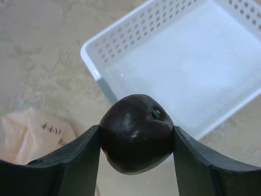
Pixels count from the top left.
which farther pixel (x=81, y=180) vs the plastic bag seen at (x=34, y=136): the plastic bag seen at (x=34, y=136)
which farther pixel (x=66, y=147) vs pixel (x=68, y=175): pixel (x=66, y=147)
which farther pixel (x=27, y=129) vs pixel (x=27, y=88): pixel (x=27, y=88)
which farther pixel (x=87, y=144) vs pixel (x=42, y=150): pixel (x=42, y=150)
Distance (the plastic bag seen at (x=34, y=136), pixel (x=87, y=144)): 193 mm
